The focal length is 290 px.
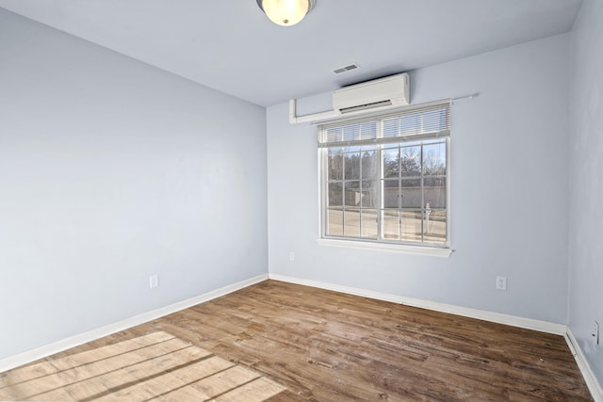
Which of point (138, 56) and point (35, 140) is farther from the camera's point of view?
point (138, 56)

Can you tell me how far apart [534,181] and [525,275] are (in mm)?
858

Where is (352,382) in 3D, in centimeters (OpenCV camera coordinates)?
(34, 122, 196)

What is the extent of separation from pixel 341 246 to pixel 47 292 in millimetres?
2911

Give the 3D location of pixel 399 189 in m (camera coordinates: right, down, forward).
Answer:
(1.13, -0.13, 3.41)

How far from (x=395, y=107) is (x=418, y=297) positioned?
2117 mm

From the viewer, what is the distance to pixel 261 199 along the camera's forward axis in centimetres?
435

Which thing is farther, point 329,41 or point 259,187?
point 259,187

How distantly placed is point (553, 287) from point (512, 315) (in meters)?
0.43

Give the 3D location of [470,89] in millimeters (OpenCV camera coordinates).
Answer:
(1663, -1093, 2885)

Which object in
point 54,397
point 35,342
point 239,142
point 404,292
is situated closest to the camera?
point 54,397

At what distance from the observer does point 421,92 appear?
10.3 feet

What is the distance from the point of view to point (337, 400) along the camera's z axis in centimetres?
179

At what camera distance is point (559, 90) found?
2.49 metres

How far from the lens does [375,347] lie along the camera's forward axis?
2.40 metres

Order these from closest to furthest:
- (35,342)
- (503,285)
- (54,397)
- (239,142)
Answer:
(54,397) < (35,342) < (503,285) < (239,142)

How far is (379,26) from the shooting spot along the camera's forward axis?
7.67ft

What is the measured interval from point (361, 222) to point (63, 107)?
10.5ft

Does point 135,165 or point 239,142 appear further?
point 239,142

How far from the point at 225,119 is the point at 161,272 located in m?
2.02

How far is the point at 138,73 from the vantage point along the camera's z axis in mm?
2893

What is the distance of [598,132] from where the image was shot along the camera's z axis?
5.84 feet

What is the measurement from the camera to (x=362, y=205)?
3.70m
